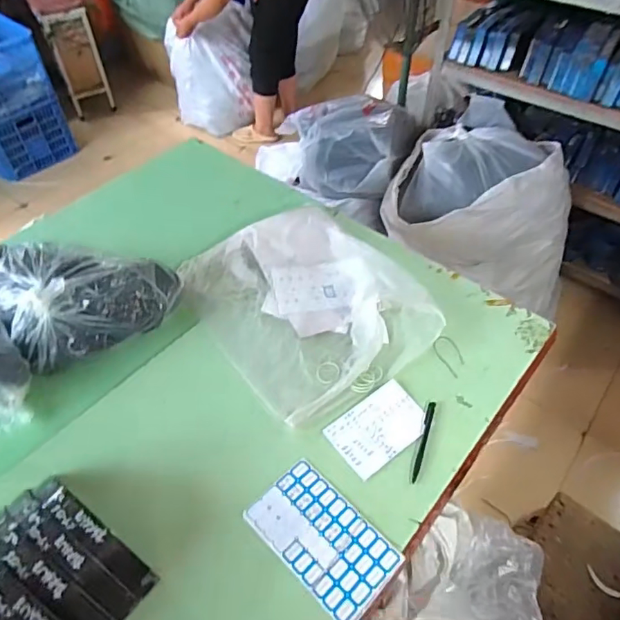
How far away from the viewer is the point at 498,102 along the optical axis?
1.668m

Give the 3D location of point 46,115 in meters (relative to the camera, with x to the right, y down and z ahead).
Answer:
(-1.224, -0.902, 2.310)

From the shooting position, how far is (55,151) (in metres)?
2.412

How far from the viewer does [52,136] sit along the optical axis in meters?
2.379

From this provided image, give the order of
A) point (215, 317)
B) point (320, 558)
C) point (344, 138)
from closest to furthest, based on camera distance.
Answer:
point (320, 558)
point (215, 317)
point (344, 138)

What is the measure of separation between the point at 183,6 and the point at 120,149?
750 millimetres

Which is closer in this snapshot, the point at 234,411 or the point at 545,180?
the point at 234,411

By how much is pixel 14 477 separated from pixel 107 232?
588mm

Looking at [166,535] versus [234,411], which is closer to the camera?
[166,535]

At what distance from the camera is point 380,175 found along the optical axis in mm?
1717

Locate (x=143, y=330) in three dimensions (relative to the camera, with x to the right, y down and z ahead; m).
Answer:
(-0.298, 0.037, 0.891)

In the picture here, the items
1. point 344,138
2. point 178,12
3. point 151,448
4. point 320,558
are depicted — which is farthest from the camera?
point 178,12

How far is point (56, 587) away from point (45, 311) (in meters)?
0.408

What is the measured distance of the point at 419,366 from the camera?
87.3 centimetres

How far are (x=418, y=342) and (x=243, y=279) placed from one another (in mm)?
359

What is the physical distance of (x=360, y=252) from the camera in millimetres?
1020

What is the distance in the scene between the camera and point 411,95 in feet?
6.651

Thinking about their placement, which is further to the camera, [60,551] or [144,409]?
[144,409]

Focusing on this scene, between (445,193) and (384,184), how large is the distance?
0.894ft

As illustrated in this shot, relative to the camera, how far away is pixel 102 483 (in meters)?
0.726

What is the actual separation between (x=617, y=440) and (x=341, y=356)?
126.5 centimetres

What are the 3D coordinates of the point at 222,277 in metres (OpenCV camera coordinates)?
(-0.174, -0.065, 0.986)

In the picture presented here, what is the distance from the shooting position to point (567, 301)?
1.766 meters
